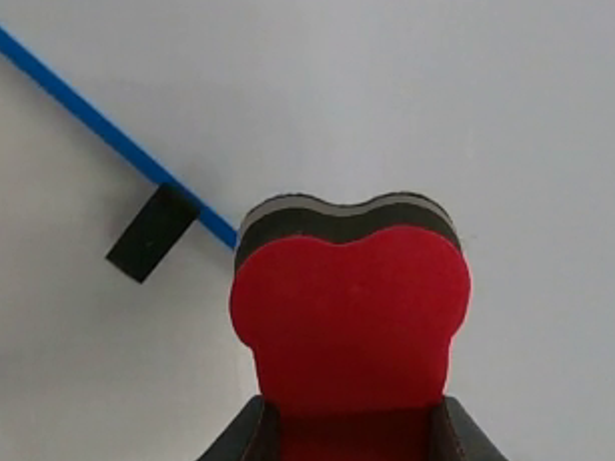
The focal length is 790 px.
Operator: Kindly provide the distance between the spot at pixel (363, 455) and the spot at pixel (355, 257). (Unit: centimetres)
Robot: 3.7
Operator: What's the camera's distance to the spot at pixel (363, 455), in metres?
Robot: 0.135
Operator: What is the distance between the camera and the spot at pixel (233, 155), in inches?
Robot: 9.2
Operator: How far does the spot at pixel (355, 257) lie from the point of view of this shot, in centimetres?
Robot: 12.3
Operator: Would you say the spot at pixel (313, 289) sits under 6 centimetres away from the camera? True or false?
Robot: False
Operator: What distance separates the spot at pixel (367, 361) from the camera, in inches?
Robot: 5.1
